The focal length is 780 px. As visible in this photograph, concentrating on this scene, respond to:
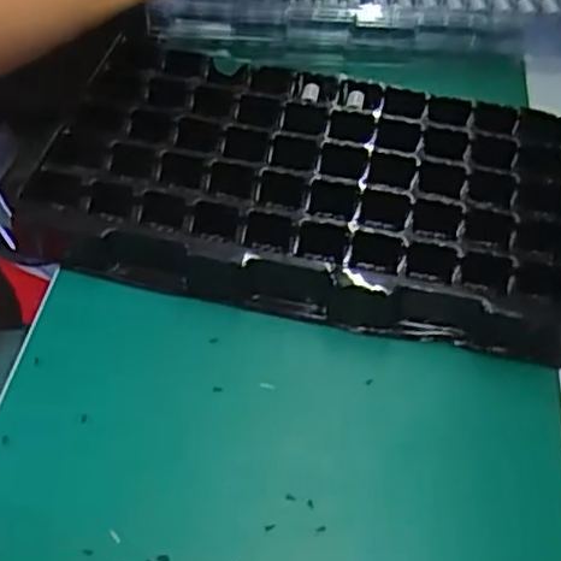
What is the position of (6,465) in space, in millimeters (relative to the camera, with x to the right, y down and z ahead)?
(-134, 91, 381)

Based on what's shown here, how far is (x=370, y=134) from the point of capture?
20.82 inches

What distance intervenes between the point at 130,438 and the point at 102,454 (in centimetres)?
1.6

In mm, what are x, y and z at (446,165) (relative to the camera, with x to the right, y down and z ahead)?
(108, -75, 510)

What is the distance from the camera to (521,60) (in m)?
0.637

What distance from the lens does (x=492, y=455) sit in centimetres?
39.6

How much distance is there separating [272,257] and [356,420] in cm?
10.4

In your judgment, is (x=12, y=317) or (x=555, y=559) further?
(x=12, y=317)

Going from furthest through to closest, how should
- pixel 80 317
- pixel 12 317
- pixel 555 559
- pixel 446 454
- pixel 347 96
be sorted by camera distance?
pixel 12 317, pixel 347 96, pixel 80 317, pixel 446 454, pixel 555 559

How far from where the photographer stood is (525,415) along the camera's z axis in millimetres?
411

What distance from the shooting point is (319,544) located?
36.6 centimetres

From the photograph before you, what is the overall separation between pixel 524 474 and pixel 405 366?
8.6 centimetres

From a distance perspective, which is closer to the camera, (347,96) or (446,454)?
(446,454)

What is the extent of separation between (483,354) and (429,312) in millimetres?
39

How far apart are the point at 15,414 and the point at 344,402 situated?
17.1cm

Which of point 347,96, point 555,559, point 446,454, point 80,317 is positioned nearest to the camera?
point 555,559

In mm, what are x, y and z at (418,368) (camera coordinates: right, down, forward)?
(77, 50, 434)

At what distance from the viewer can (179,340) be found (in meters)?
0.438

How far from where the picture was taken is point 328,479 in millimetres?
384

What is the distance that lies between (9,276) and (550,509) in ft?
1.853

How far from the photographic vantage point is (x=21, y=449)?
38.9cm

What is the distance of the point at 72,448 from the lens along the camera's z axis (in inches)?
15.37
